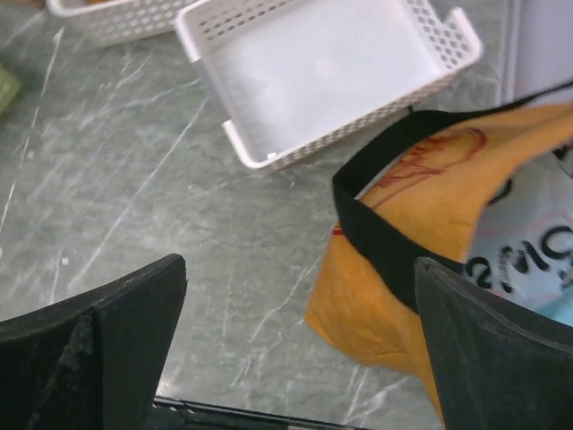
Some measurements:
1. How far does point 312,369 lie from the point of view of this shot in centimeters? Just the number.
47.0
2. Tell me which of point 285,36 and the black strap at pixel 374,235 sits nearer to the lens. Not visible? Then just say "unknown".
black strap at pixel 374,235
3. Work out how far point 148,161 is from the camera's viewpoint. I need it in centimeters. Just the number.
50.6
